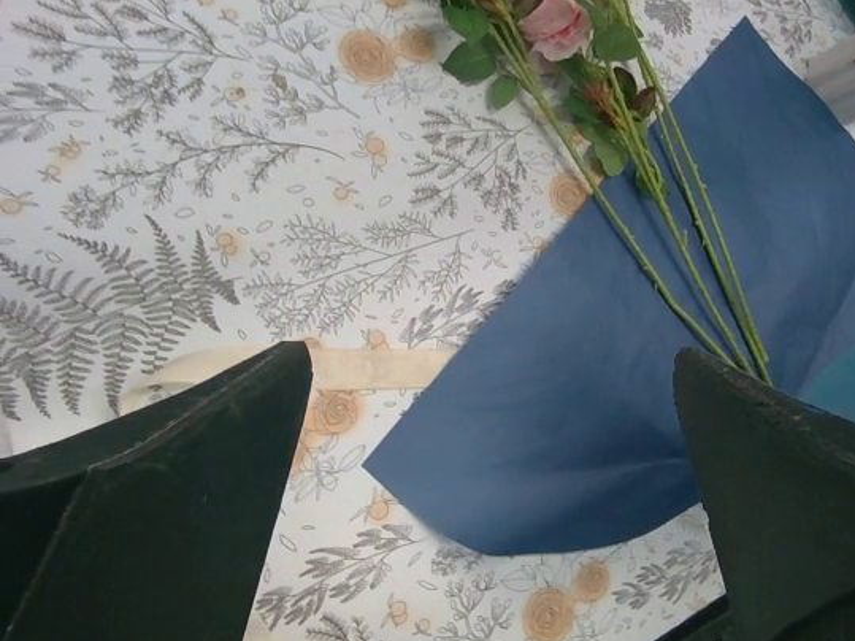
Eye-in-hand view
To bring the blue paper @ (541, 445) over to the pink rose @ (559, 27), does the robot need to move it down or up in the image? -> Up.
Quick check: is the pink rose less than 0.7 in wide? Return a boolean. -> False
